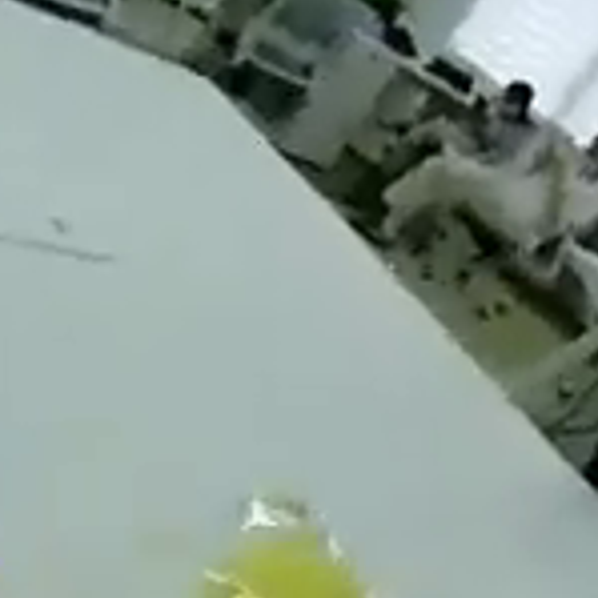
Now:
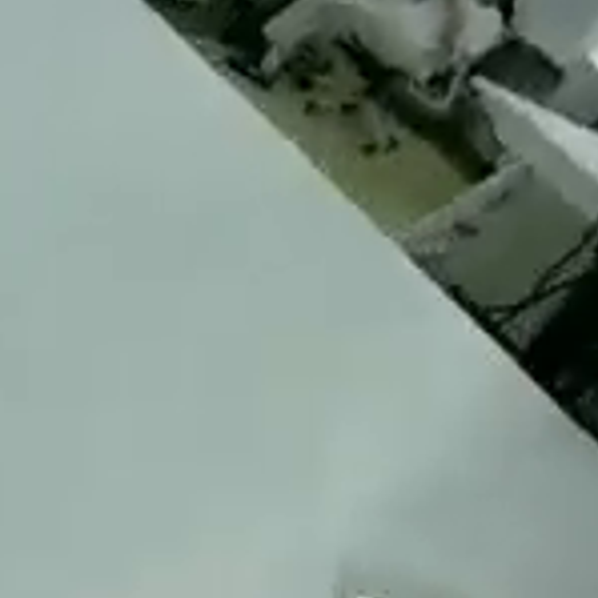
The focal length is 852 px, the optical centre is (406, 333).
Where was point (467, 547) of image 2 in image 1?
[501, 550]
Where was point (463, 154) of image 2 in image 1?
[565, 321]
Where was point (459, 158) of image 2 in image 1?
[561, 324]
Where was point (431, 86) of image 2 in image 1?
[538, 255]
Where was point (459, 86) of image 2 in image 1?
[564, 256]
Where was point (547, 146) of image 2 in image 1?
out of view
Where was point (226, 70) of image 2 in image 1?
[354, 228]
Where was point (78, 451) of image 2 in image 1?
[249, 435]
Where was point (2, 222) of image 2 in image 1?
[199, 302]
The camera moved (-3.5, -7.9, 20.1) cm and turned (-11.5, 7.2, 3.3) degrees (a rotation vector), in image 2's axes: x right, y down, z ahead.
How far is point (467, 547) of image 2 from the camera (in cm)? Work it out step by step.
In image 1: (501, 550)
Lens distortion: too large to triangulate
Depth by eye ≈ 43.6 cm
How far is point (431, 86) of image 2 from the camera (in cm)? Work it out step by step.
In image 1: (538, 255)
Lens distortion: too large to triangulate
Depth by eye ≈ 392.1 cm
